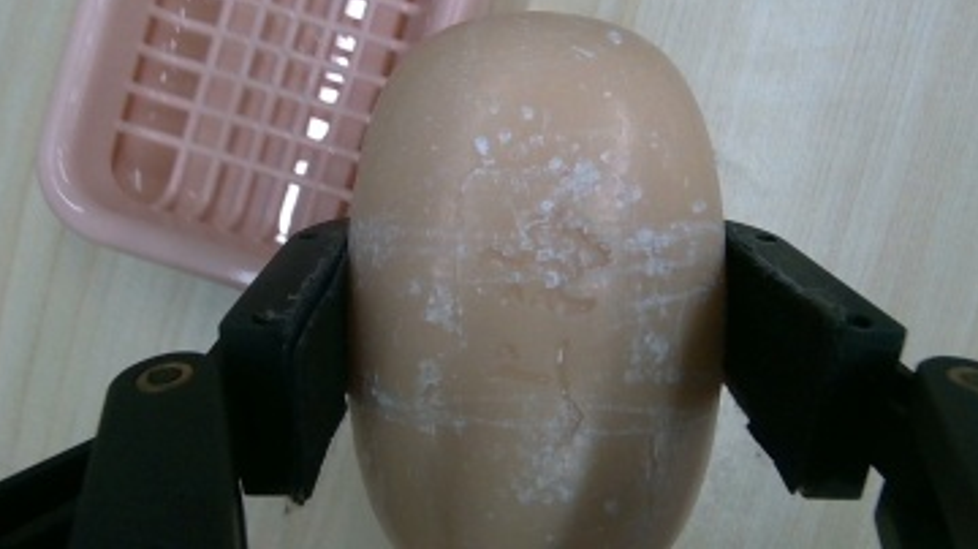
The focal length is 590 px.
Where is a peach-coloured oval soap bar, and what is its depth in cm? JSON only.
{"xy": [536, 213], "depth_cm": 7.4}
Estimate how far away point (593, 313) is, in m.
0.07
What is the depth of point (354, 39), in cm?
15.3
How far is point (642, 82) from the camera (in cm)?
8.1
